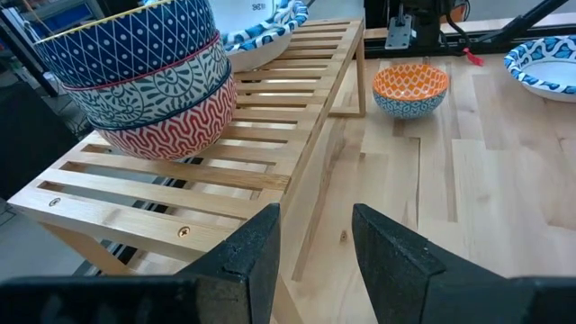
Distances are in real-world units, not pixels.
Checking: how far is pixel (x=119, y=249) from pixel (x=142, y=109)? Roughly is fine. Reply in plain English.
The distance from pixel (x=119, y=249) to pixel (x=142, y=109) is 29 cm.
what depth is pixel (x=60, y=105) at
Roughly is fine. Reply in plain English.
The distance between the camera and pixel (x=60, y=105) comes out to 290 cm.
Pixel (x=334, y=119) is less than 20 cm from camera, true? True or false?
False
Pixel (x=119, y=249) is how far from the camera? Roughly is fine. Reply in plain English.
The camera is separated from pixel (x=119, y=249) by 40 cm.
hey which is further back, pixel (x=142, y=109) or pixel (x=369, y=198)
Reply in plain English.
In terms of distance to the camera, between pixel (x=142, y=109) and pixel (x=369, y=198) the larger belongs to pixel (x=369, y=198).
Work out how far pixel (x=25, y=138) is from the camera's viewpoint. Roughly is fine. Reply in plain English.
Pixel (x=25, y=138) has a depth from the camera of 193 cm.
How far is pixel (x=60, y=105) to pixel (x=25, y=138)? Roughly is fine. Reply in plain English.
Straight-line distance, pixel (x=60, y=105) to pixel (x=25, y=138): 119 cm.
Give the depth of pixel (x=83, y=128) relative to the camera. Roughly is fine. Reply in plain English.
Pixel (x=83, y=128) appears at a camera distance of 253 cm.
